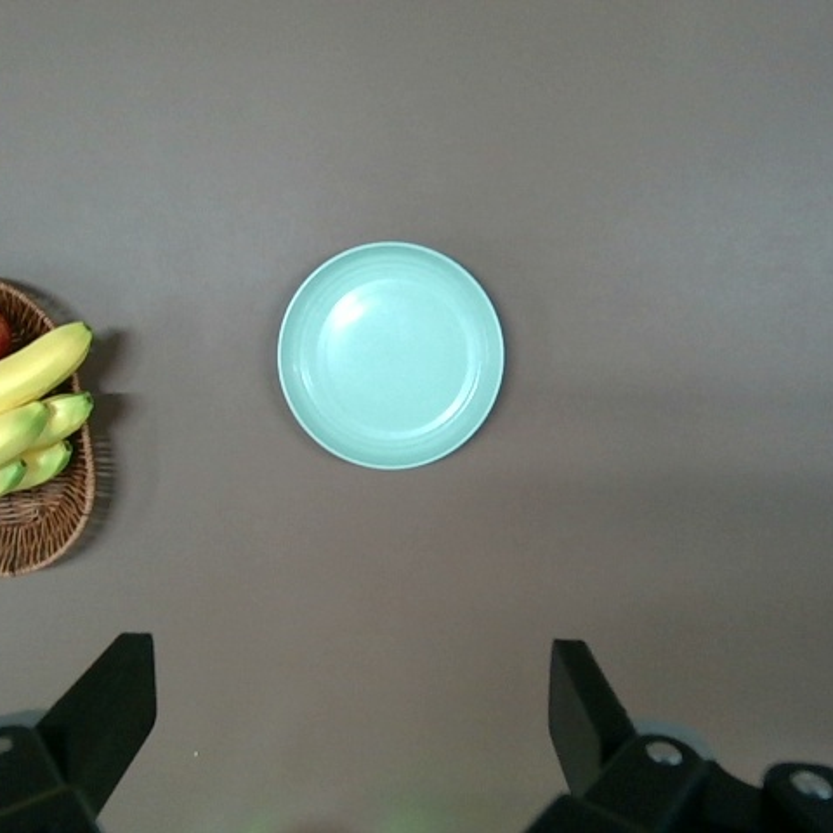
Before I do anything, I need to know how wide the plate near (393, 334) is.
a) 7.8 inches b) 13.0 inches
a
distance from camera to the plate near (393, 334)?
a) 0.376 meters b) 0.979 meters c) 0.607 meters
c
